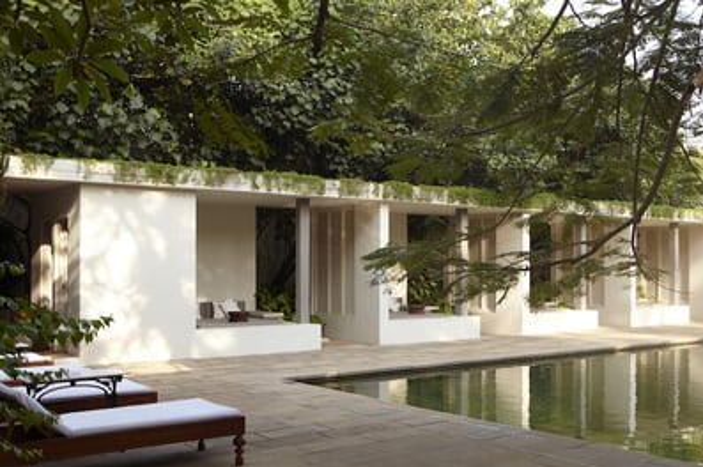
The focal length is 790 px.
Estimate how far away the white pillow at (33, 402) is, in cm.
554.1
